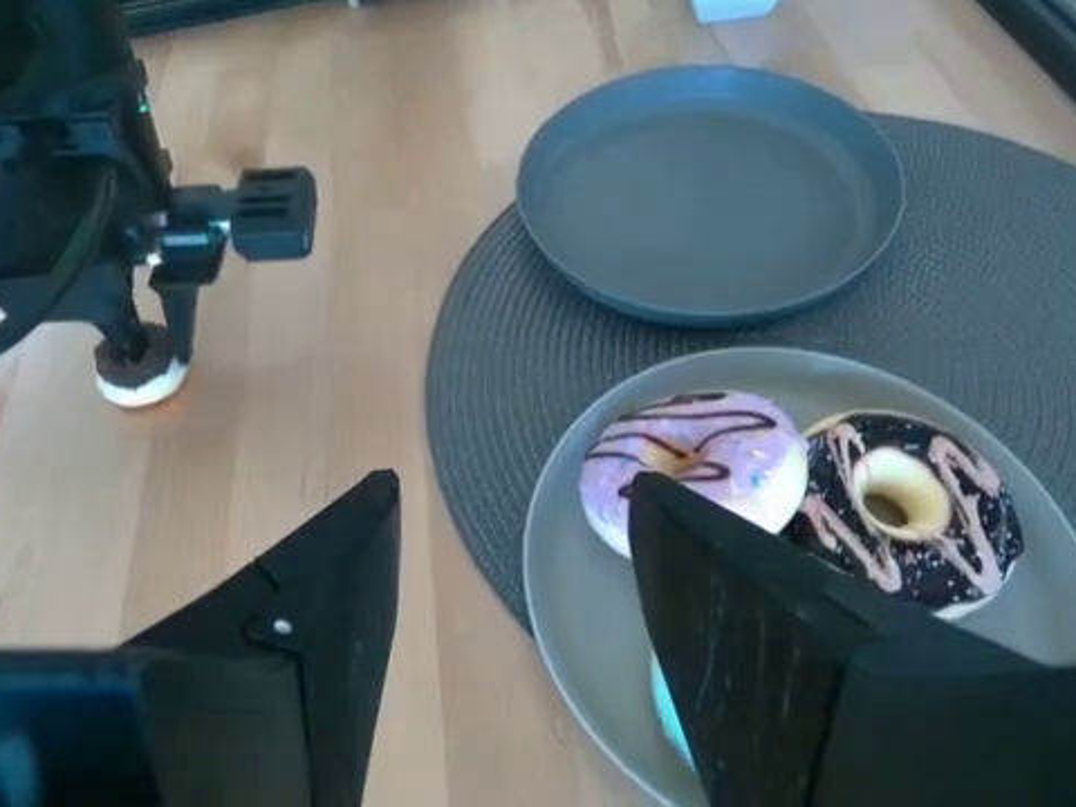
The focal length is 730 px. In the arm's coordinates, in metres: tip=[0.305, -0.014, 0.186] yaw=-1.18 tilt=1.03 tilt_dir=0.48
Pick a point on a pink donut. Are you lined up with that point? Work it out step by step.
Pink donut: pixel (713, 438)
Spot straight below the gripper: (550, 786)
Offset right in the picture: about 0.072 m
Offset up in the picture: about 0.108 m
Picture right, in the arm's axes = (cos(yaw), sin(yaw)) = (cos(-1.18), sin(-1.18)) = (0.381, -0.925)
Picture up, in the arm's axes = (-sin(yaw), cos(yaw)) = (0.925, 0.381)
Move = offset right * picture right + offset up * picture up = 0.072 * (0.381, -0.925) + 0.108 * (0.925, 0.381) = (0.127, -0.025) m
New position = tip + move = (0.305, -0.014) + (0.127, -0.025) = (0.432, -0.039) m
Distance to move = sqrt(0.127^2 + (-0.025)^2) = 0.129 m
Lined up (within 0.02 m)? 0.129 >= 0.02, so no
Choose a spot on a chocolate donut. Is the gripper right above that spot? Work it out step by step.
Chocolate donut: pixel (906, 518)
Spot straight below the gripper: (550, 786)
Offset right in the picture: about 0.140 m
Offset up in the picture: about 0.081 m
Picture right, in the arm's axes = (cos(yaw), sin(yaw)) = (cos(-1.18), sin(-1.18)) = (0.381, -0.925)
Picture up, in the arm's axes = (-sin(yaw), cos(yaw)) = (0.925, 0.381)
Move = offset right * picture right + offset up * picture up = 0.140 * (0.381, -0.925) + 0.081 * (0.925, 0.381) = (0.128, -0.099) m
New position = tip + move = (0.305, -0.014) + (0.128, -0.099) = (0.433, -0.113) m
Distance to move = sqrt(0.128^2 + (-0.099)^2) = 0.162 m
Lined up (within 0.02 m)? 0.162 >= 0.02, so no
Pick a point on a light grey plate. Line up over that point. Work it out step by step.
Light grey plate: pixel (713, 180)
Spot straight below the gripper: (550, 786)
Offset right in the picture: about 0.118 m
Offset up in the picture: about 0.301 m
Picture right, in the arm's axes = (cos(yaw), sin(yaw)) = (cos(-1.18), sin(-1.18)) = (0.381, -0.925)
Picture up, in the arm's axes = (-sin(yaw), cos(yaw)) = (0.925, 0.381)
Move = offset right * picture right + offset up * picture up = 0.118 * (0.381, -0.925) + 0.301 * (0.925, 0.381) = (0.323, 0.006) m
New position = tip + move = (0.305, -0.014) + (0.323, 0.006) = (0.628, -0.008) m
Distance to move = sqrt(0.323^2 + 0.006^2) = 0.323 m
Already lined up (within 0.02 m)? 0.323 >= 0.02, so no
